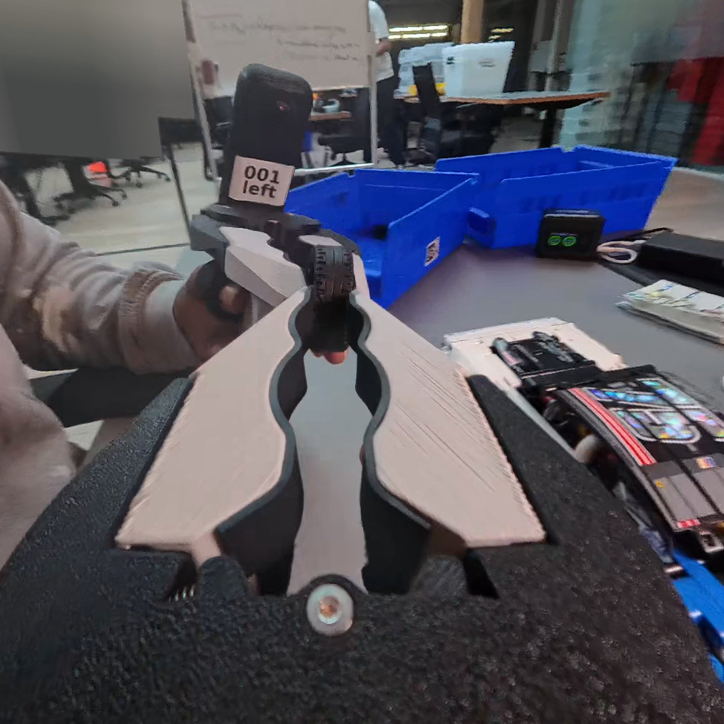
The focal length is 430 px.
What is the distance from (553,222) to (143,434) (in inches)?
23.93

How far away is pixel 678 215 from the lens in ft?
9.856

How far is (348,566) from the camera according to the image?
23.9 cm

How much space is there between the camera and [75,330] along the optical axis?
0.351 m

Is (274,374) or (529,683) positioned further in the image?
(274,374)

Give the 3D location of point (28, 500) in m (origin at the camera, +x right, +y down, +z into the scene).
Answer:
(-0.187, 0.076, 0.232)

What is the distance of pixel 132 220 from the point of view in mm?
3570

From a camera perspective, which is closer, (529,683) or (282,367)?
(529,683)

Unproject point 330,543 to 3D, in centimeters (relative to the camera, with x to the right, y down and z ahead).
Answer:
(-2.0, 10.2, 25.0)

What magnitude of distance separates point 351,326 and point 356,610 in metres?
0.083

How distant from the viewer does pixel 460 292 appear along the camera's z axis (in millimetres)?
522

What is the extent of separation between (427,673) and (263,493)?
33mm

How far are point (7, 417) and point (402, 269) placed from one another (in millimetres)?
381

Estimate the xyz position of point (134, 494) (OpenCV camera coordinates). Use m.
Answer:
(-0.037, 0.021, 0.069)

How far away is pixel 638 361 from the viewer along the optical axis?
390mm

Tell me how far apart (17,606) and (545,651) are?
6.5 centimetres

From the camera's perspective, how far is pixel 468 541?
0.066 metres

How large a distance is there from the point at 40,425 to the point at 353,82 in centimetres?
251.2

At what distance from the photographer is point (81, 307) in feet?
1.135

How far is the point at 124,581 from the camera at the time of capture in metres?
0.058
